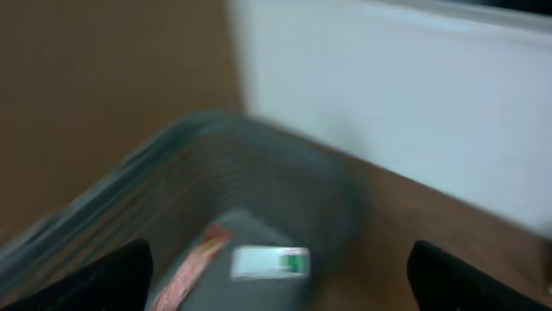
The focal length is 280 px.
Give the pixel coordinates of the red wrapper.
(194, 258)
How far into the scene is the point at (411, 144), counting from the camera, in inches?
23.9 inches, roughly.
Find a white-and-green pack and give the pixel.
(269, 263)
